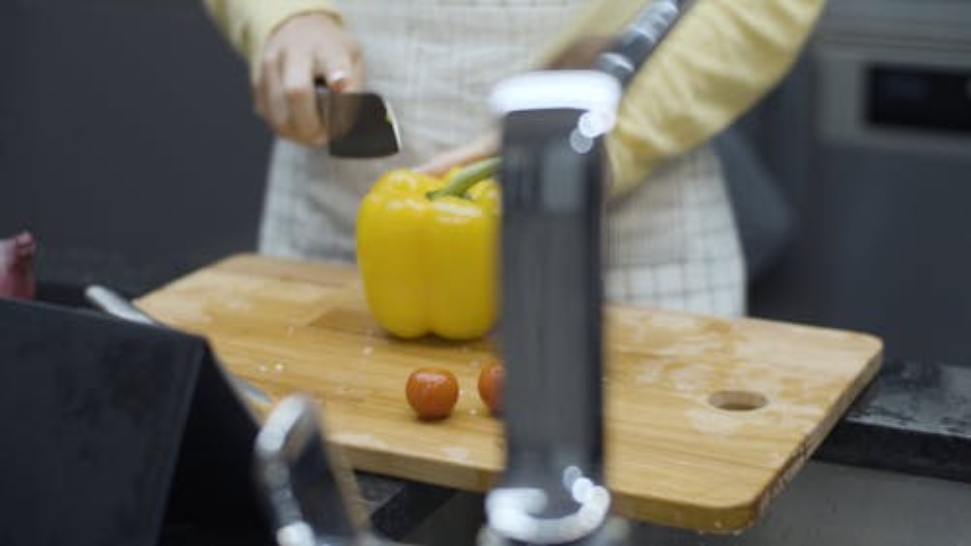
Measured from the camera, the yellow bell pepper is 1.68 meters away.
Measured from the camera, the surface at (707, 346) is 1.67 meters away.
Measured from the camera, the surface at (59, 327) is 1.37 meters away.
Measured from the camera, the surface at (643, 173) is 1.83 meters away.
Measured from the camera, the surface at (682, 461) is 1.49 meters away.
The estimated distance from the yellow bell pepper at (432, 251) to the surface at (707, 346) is 0.17 meters.
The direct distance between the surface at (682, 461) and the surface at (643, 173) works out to 0.37 meters.
